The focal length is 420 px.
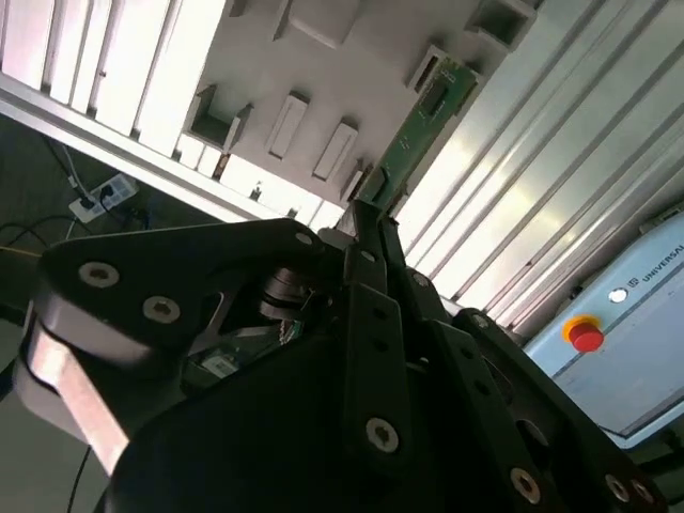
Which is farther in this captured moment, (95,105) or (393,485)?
(95,105)

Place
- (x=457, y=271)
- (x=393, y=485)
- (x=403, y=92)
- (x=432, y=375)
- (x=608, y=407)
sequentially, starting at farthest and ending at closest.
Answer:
1. (x=608, y=407)
2. (x=457, y=271)
3. (x=403, y=92)
4. (x=432, y=375)
5. (x=393, y=485)

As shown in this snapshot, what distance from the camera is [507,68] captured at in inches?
13.32

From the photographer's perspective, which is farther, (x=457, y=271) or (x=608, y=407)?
(x=608, y=407)

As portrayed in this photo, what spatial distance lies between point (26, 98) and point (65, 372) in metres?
0.404

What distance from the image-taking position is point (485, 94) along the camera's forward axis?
1.145ft

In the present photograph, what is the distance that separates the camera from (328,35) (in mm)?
202

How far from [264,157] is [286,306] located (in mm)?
290

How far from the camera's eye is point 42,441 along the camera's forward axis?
1388 mm

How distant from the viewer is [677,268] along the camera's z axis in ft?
1.293

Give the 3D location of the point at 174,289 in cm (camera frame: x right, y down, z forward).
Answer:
(-3.0, 0.6, 7.7)

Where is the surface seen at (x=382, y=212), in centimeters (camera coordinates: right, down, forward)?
(1.5, -1.6, 15.7)

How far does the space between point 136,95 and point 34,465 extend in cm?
149.6

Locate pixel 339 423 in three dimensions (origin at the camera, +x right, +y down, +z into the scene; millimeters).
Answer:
(0, 25, 63)

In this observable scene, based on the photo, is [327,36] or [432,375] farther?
[327,36]

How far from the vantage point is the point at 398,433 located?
0.214 feet

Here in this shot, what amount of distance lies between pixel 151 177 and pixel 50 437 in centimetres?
146.2

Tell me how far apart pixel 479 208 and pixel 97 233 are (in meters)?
1.331

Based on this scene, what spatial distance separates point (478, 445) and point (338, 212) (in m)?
0.352

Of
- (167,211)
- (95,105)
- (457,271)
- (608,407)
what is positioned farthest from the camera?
(167,211)

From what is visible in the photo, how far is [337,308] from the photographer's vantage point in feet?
0.314

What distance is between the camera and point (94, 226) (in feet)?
4.433

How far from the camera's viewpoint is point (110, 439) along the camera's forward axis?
0.064m
